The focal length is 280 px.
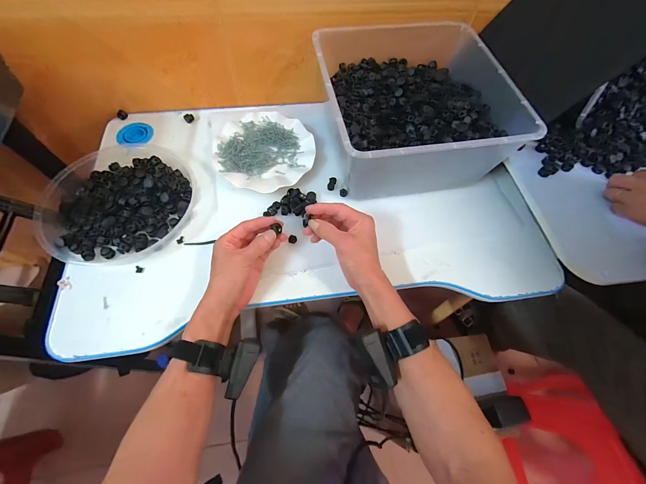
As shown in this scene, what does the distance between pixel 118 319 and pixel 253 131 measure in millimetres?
391

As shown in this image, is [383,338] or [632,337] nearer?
[383,338]

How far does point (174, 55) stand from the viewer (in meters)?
0.51

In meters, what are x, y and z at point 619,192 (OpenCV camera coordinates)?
(0.467, -0.079, 0.441)

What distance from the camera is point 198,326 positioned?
345 millimetres

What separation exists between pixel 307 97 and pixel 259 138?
0.15m

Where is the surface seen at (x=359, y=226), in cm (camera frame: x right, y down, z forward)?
(5.0, -2.1, 38.1)

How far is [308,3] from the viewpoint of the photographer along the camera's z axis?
19.20 inches

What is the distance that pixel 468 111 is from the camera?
18.73 inches

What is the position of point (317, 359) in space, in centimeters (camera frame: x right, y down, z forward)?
(-0.8, 17.5, 41.8)

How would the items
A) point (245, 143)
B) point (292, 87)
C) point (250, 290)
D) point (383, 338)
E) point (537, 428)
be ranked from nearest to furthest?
1. point (383, 338)
2. point (250, 290)
3. point (245, 143)
4. point (292, 87)
5. point (537, 428)

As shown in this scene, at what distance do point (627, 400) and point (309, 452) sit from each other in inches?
21.30

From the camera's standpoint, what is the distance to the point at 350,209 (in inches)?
15.19

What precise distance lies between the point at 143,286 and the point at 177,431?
225 millimetres

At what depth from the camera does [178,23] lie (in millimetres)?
470

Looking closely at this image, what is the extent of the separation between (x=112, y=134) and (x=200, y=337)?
487mm

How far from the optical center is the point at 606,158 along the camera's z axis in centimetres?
48.7

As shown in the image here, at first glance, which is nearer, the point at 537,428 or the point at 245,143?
the point at 245,143

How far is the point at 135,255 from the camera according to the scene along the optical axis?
0.44 metres

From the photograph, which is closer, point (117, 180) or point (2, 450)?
point (117, 180)

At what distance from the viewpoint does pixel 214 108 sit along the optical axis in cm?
61.1

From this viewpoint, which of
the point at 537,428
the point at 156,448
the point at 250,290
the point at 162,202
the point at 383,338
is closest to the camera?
the point at 156,448

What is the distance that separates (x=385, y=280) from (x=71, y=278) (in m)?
0.47
